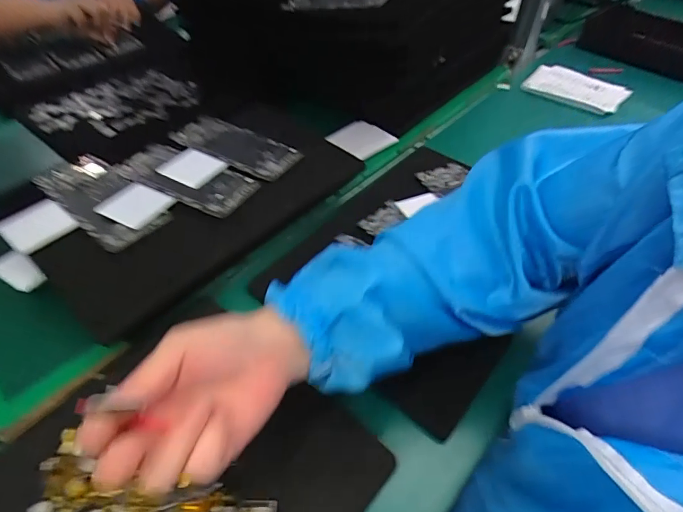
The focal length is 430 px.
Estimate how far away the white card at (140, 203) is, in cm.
46.6
